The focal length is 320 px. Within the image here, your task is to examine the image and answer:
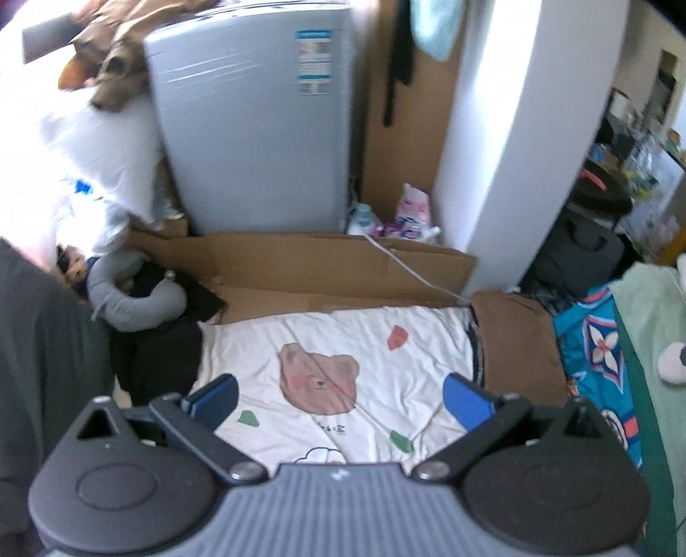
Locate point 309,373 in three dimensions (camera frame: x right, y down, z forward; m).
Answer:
(-0.078, 0.182, 0.777)

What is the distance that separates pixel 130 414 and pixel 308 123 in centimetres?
67.4

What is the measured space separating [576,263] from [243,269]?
113.4cm

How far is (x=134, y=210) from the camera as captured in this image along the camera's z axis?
2.107 ft

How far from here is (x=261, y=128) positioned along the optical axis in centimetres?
60.8

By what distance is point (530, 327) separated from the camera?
29.37 inches

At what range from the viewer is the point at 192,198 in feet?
2.431

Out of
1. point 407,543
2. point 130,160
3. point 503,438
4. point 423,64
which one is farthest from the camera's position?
point 423,64

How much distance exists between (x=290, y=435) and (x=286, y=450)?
0.122 ft

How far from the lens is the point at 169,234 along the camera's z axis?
30.08 inches

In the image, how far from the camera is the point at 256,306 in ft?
3.008

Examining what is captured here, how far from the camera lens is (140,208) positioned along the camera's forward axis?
64.2 centimetres

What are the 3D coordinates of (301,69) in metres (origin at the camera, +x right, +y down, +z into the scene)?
(-0.080, -0.466, 0.510)

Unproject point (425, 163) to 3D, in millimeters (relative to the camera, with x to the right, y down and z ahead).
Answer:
(266, -432, 908)

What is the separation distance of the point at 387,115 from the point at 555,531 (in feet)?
3.009

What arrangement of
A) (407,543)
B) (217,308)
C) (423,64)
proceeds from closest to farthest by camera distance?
1. (407,543)
2. (423,64)
3. (217,308)

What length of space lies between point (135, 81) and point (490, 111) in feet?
2.656

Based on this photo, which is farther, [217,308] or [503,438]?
[217,308]

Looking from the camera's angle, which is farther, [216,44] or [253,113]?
[253,113]

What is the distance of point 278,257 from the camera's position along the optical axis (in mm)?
859

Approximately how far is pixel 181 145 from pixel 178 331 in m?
0.453

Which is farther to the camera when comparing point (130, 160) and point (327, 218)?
point (327, 218)

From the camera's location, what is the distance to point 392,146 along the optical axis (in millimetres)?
870
